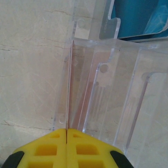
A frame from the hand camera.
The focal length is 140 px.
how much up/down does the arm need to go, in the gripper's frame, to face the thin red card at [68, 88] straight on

Looks like 0.7 cm up.

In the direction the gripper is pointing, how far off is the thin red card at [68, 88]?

Around 5.7 cm to go.

